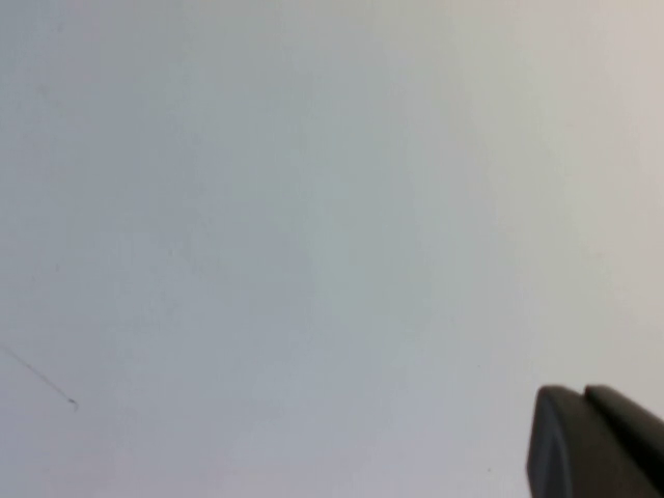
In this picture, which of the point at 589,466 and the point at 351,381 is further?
the point at 351,381

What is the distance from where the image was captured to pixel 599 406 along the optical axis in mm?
104

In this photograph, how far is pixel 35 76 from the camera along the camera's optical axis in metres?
0.540

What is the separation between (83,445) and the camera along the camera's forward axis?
1.899 ft

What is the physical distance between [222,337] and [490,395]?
0.262 metres

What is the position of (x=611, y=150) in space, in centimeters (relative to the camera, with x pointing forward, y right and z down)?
(58.5, 26.6, -9.8)

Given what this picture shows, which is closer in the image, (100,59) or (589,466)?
(589,466)

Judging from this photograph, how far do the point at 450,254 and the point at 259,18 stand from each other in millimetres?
274

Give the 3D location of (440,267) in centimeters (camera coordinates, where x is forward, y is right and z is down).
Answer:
(58.9, 11.0, 1.0)

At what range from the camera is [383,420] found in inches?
23.64

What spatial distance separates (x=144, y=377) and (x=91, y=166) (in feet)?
0.641

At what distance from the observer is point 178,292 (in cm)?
57.2

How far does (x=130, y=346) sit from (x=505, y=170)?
1.247ft

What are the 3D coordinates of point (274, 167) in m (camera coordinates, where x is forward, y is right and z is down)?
(0.567, -0.045, -0.080)

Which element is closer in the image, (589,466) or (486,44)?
(589,466)

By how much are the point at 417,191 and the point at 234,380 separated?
0.801 feet

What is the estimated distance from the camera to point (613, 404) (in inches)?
4.15

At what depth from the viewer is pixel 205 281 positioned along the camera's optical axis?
1.880 feet

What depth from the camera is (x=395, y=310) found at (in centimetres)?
59.0

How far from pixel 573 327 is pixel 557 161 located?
0.523 ft

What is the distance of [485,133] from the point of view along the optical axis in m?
0.576
